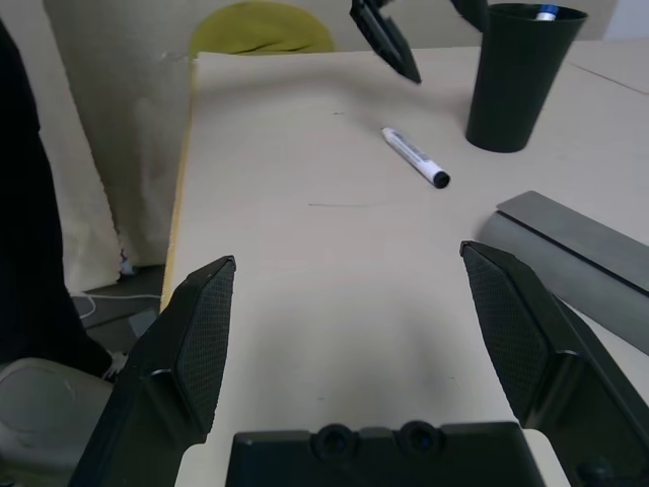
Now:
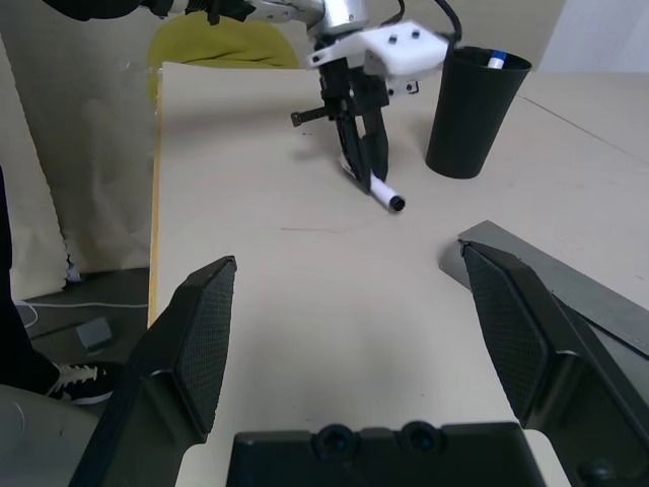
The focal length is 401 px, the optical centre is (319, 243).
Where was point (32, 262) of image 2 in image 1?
[90, 256]
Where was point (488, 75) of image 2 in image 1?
[536, 28]
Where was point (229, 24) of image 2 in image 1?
[268, 13]
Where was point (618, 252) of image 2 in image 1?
out of view
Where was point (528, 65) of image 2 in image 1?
[583, 15]
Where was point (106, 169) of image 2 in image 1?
[154, 166]
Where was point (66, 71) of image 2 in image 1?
[115, 72]
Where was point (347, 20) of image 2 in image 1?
out of view
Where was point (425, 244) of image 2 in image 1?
[463, 217]
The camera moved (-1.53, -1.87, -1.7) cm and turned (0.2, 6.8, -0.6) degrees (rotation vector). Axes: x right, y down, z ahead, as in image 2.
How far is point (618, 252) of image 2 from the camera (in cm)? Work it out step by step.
In image 1: out of view, so can't triangulate
Depth: about 35.9 cm
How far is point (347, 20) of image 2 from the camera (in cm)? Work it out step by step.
In image 1: out of view, so can't triangulate
Depth: about 33.5 cm
